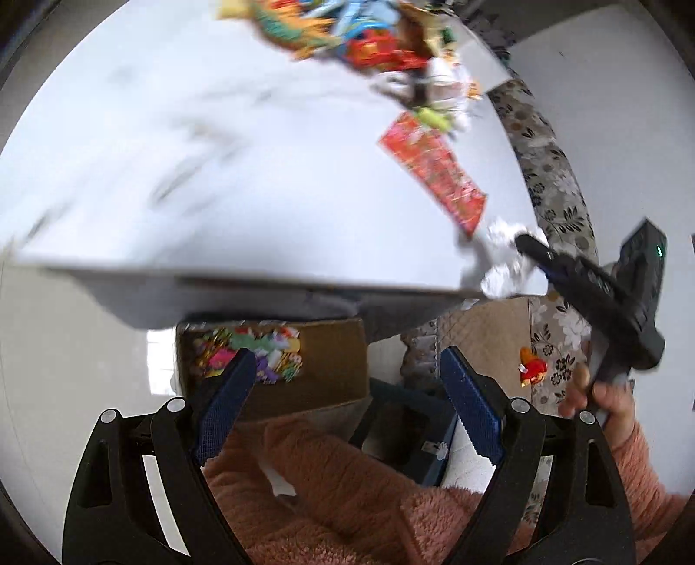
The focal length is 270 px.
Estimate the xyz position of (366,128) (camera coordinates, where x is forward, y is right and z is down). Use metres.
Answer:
(0.221, 0.015, -0.143)

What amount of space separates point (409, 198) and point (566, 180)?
4.905 feet

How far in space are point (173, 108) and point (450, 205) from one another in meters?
0.271

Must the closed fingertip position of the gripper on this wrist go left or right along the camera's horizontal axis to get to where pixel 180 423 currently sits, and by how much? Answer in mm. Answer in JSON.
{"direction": "left", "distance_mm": 49}

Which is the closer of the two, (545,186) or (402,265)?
(402,265)

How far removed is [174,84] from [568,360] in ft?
5.520

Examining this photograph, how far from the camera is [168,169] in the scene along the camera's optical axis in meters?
0.122

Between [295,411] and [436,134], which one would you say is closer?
[436,134]

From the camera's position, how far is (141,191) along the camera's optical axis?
11.1 centimetres

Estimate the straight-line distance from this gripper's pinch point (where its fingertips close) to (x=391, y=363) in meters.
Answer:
1.024

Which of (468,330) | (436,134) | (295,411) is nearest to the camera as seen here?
(436,134)

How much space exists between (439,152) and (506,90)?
181.2 centimetres

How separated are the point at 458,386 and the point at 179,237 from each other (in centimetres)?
15.1

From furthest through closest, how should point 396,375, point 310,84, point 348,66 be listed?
point 396,375
point 348,66
point 310,84

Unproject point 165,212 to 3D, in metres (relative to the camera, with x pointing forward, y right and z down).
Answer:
(0.119, -0.102, -0.039)

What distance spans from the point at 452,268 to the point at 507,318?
3.303ft

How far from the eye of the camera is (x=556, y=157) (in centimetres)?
107.5

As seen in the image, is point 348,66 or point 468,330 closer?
point 348,66

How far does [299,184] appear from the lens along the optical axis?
0.556 feet

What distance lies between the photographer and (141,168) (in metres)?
0.112

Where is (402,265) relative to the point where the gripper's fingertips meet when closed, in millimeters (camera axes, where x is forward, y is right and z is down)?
(74, 40, -48)

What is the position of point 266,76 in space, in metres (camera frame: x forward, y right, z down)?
(0.172, -0.072, -0.178)

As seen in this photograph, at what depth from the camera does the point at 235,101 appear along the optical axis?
15.3 centimetres

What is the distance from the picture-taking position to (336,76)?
0.720 feet

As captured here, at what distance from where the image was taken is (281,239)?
15.5cm

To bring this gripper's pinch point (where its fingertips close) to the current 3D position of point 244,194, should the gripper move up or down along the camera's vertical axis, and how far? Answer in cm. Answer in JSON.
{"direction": "up", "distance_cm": 8.8}

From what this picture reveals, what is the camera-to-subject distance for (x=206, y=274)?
0.129 m
